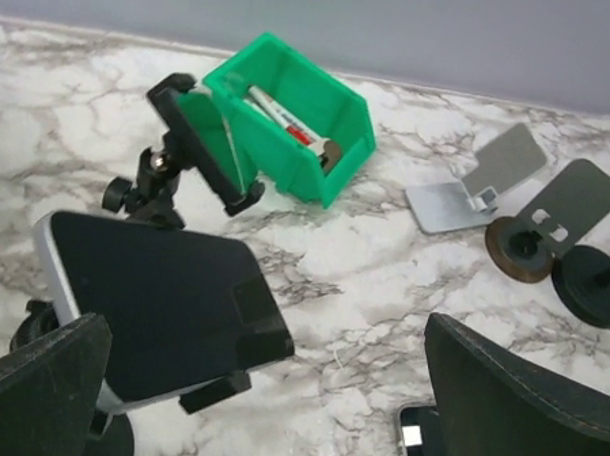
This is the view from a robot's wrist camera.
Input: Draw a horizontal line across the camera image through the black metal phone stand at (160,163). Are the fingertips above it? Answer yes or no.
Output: No.
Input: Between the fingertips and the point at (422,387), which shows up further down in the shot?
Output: The point at (422,387).
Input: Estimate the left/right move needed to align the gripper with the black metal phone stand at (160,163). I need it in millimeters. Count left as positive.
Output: 74
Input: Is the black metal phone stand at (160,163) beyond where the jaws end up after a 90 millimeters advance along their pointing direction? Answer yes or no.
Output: Yes.
